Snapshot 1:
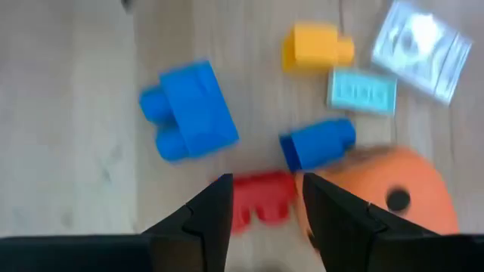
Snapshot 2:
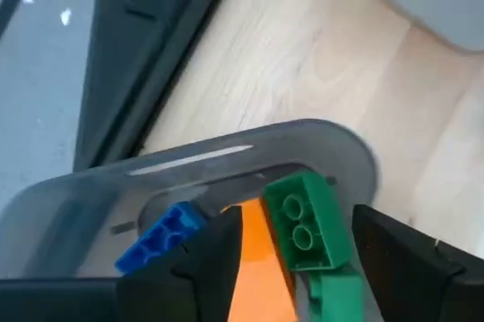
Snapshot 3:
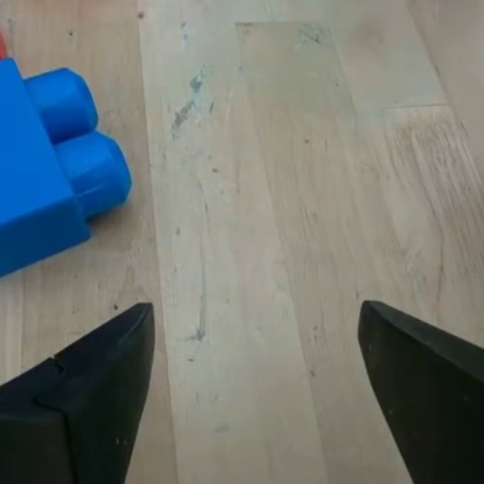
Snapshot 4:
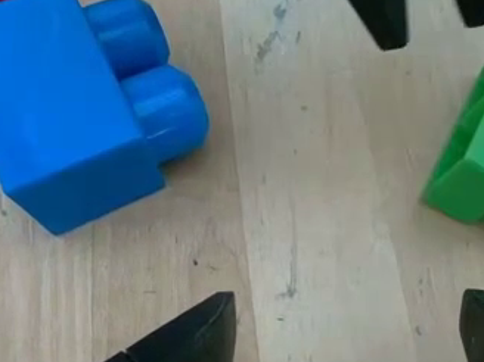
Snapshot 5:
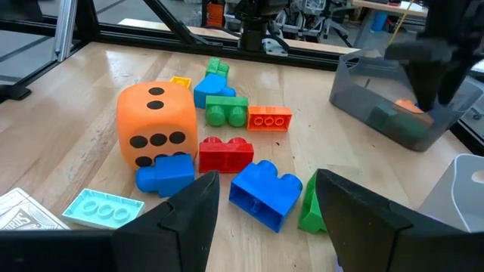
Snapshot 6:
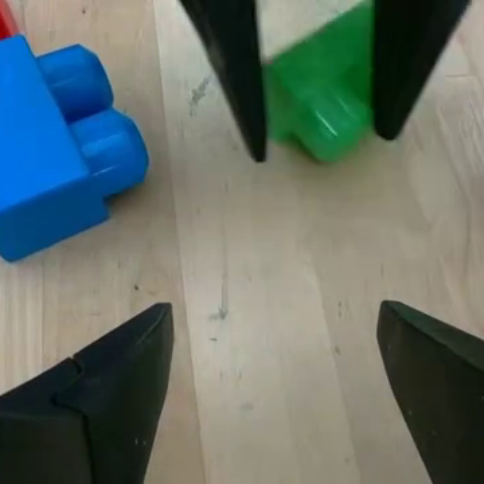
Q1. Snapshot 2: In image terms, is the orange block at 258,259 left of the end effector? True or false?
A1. True

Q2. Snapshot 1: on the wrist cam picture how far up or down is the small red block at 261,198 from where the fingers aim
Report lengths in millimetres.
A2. Down: 50 mm

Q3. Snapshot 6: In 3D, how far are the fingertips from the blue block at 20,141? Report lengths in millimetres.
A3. 94 mm

